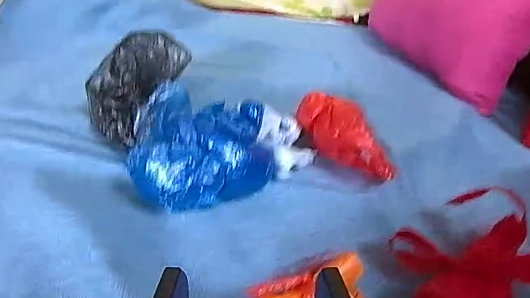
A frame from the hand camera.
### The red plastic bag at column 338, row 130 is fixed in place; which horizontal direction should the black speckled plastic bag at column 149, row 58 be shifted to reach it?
right

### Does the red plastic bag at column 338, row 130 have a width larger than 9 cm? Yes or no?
no

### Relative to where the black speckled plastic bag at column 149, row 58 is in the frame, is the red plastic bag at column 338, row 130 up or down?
down

